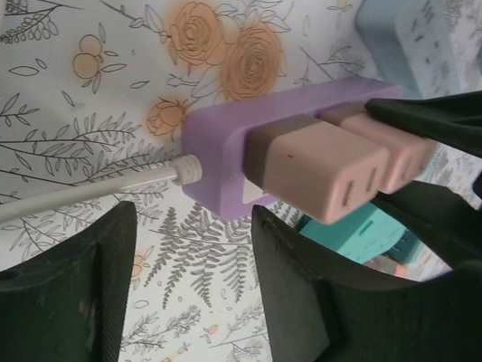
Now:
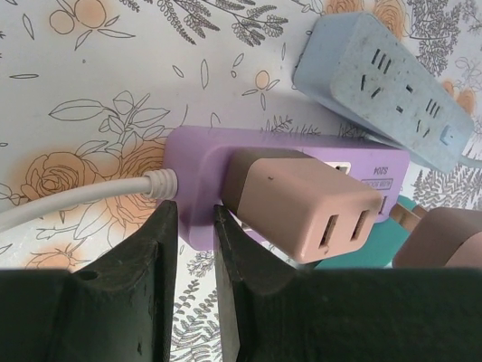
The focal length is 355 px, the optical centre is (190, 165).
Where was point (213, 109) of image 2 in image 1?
[308, 12]
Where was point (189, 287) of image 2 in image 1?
hidden
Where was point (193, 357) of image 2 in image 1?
[236, 255]
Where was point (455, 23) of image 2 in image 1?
[460, 7]
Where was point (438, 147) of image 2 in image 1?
hidden
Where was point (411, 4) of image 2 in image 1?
out of view
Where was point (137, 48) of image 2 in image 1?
out of view
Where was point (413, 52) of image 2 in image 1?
hidden
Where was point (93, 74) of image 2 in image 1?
out of view
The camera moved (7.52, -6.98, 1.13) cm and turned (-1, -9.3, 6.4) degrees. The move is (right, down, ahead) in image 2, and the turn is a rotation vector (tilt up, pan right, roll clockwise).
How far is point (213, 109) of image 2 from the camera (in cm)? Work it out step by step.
Match in image 1: (308, 12)
Lens distortion: small
Without the rotation = (308, 12) rotated by (1, 9.3, -6.4) degrees = (357, -23)
Parallax in x = 357 − 213 = 144 px
Pixels from centre = 357 − 190 = 167 px
Depth = (focal length × move right − pixels from centre × move ahead) / parallax = (355 × 7.52 − 167 × 1.13) / 144 = (2669.6 − 188.71) / 144 = 2480.89 / 144 = 17.2 cm
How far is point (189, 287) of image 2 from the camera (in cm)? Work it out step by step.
Match in image 1: hidden, so can't triangulate
Estimated depth ≈ 20.2 cm
